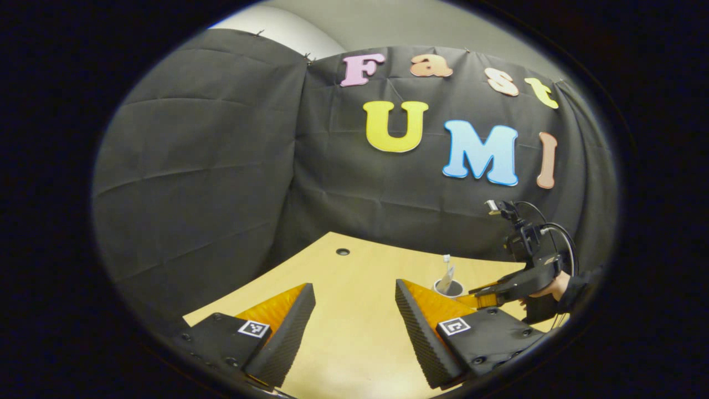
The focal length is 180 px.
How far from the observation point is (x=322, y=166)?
1071mm

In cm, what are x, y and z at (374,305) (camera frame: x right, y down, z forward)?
(5.9, 35.0, 43.7)

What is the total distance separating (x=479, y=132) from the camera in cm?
69.6

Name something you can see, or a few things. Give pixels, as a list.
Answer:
- cup (453, 288)

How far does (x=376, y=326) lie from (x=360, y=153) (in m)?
0.937

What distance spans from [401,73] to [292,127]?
83.6cm

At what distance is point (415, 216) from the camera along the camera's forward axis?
899mm

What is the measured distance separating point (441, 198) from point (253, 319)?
923mm

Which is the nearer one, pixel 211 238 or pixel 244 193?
pixel 211 238

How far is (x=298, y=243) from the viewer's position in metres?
1.232

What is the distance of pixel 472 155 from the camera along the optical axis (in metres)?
0.730

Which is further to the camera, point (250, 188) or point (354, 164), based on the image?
point (354, 164)

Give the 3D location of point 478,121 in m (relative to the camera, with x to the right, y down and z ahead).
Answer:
(0.681, -0.500, 0.685)

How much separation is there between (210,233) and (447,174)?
4.070 ft

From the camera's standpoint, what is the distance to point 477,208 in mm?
744

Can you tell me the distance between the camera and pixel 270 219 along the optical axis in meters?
0.973

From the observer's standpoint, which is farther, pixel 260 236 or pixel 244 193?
pixel 260 236

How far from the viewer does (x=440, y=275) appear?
592mm
